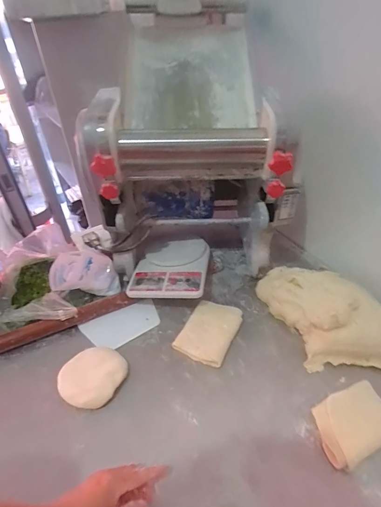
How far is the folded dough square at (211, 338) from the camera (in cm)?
60.1
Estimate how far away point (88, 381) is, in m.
0.519
